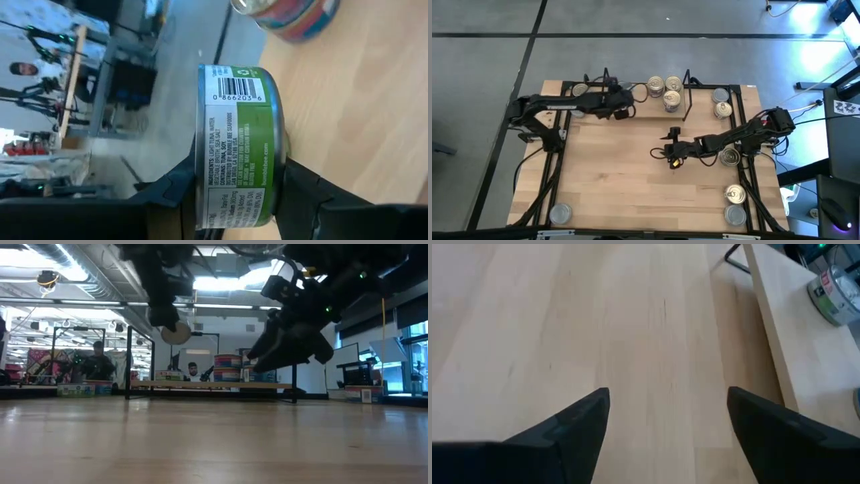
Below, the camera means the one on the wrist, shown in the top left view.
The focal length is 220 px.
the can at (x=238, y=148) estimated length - 6.9 cm.
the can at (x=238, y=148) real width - 3.3 cm.
